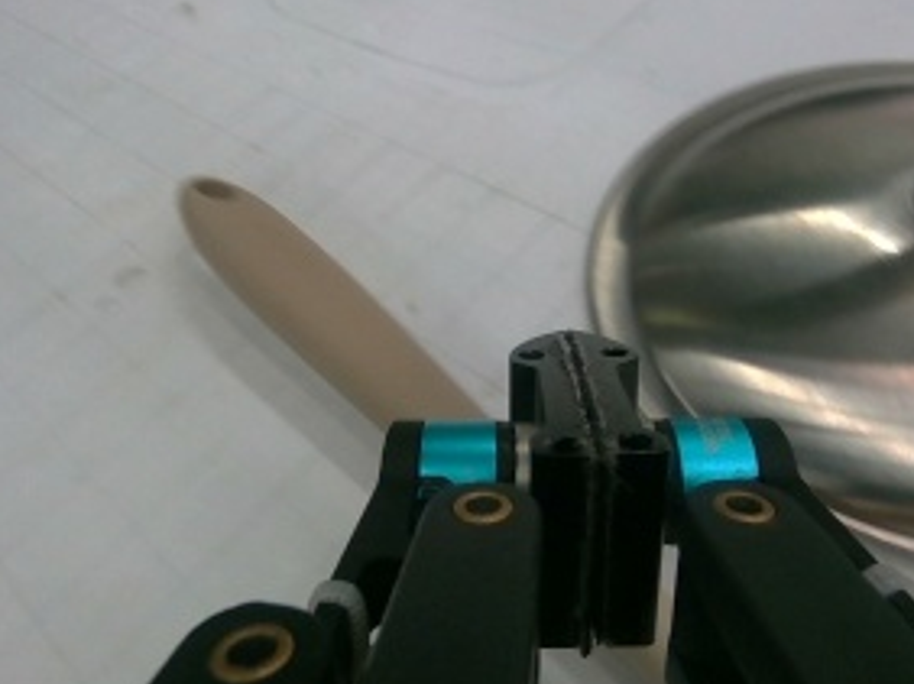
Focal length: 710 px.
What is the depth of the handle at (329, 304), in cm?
16.1
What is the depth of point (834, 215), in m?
0.16
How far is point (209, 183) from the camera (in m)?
0.19
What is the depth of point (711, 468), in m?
0.07
